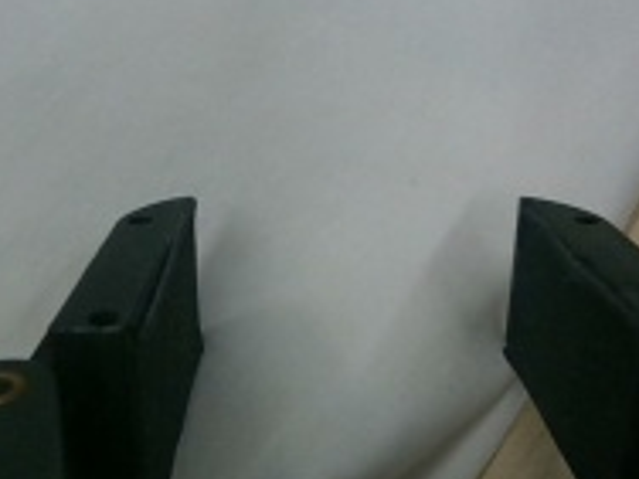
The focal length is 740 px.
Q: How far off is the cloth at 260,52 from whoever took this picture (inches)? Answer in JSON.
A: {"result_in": 5.7}
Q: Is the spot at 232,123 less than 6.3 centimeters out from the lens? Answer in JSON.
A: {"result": false}
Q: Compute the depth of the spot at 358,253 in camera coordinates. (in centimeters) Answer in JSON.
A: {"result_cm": 12.6}
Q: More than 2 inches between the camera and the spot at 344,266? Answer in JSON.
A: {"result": true}
